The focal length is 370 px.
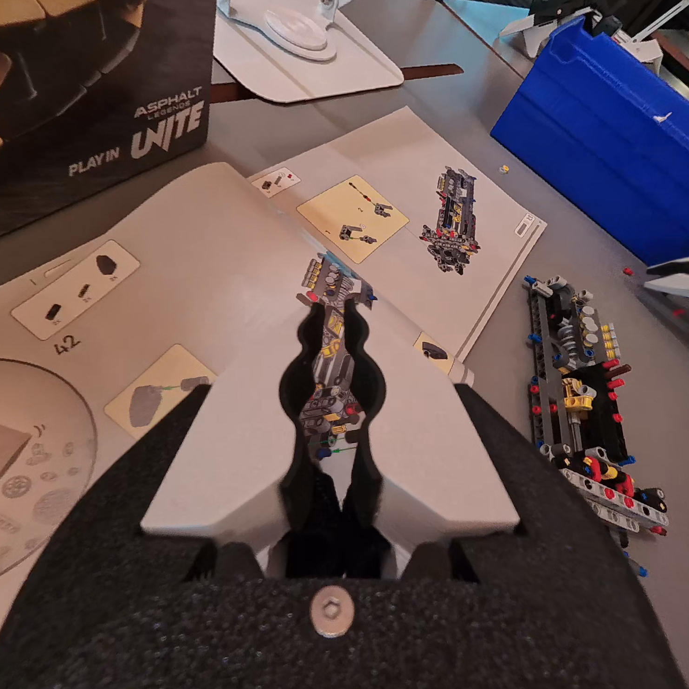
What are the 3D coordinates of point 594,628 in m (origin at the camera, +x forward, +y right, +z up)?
(0.051, 0.034, -0.039)

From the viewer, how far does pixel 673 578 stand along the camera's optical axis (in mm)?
238

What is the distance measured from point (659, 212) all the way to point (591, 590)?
0.505m

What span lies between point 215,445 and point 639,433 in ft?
1.122

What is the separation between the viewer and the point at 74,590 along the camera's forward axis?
0.054 metres

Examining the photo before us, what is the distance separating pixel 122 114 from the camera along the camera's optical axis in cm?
18.8

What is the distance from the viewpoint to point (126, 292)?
175 millimetres

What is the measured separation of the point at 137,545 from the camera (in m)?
0.060

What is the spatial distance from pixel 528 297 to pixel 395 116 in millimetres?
225

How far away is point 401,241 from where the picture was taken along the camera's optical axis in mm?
289

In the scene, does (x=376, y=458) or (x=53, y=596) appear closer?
(x=53, y=596)

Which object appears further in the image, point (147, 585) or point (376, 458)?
point (376, 458)

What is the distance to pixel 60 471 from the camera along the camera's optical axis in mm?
141

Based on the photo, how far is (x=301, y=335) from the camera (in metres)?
0.119

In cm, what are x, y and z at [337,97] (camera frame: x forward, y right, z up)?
(36.1, -0.7, 23.5)

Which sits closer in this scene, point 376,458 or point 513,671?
point 513,671

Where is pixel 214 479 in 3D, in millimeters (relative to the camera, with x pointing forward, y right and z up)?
(71, -25, -26)

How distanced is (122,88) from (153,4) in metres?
0.037

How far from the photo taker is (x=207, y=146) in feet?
0.852

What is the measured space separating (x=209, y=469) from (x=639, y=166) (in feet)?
1.678

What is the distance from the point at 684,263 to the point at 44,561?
20.59 inches
